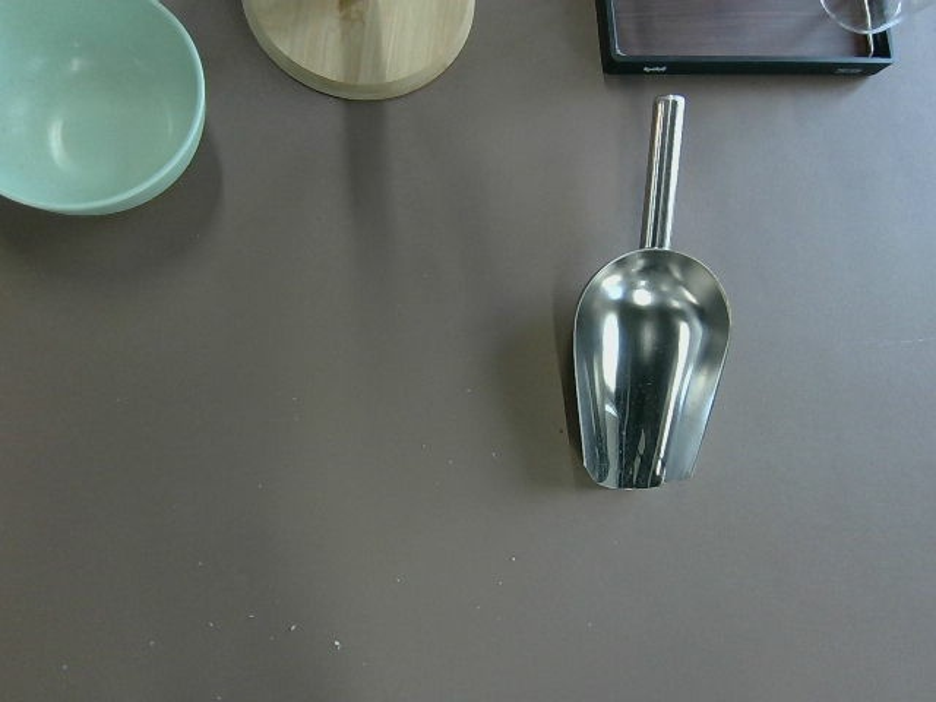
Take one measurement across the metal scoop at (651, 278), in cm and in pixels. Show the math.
True size ~ 20.9 cm
Opposite edges: (651, 141), (651, 486)
Apparent size = 486 - 141 = 345 px
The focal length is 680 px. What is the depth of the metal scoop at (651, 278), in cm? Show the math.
Distance from the camera = focal length * true size / apparent size = 680 * 20.9 / 345 = 41.2 cm
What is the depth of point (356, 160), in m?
0.432
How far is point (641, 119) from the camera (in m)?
0.463
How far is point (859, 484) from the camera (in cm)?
44.9
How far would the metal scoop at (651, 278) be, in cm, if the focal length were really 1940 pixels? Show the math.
Distance from the camera = focal length * true size / apparent size = 1940 * 20.9 / 345 = 117.5 cm
